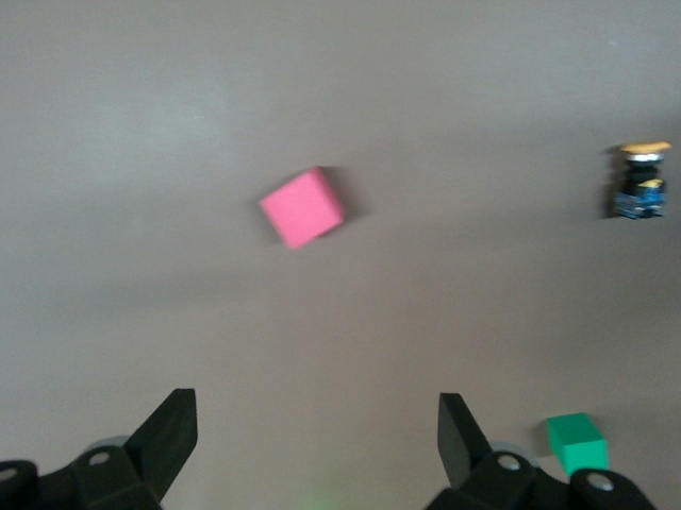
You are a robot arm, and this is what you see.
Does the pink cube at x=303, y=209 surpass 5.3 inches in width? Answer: no
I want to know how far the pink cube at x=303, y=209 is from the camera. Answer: 16.3 inches
